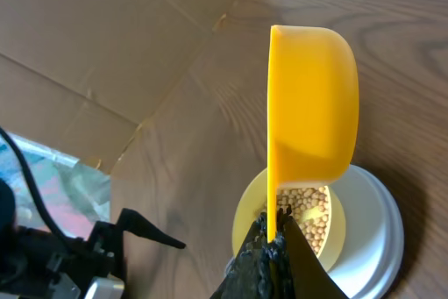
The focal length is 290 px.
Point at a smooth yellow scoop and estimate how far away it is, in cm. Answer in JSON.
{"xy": [312, 115], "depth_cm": 8.9}
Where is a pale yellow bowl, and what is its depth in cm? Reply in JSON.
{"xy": [253, 198], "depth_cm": 30.9}
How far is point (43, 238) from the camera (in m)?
0.267
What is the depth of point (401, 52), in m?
0.364
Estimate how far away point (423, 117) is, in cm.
30.2
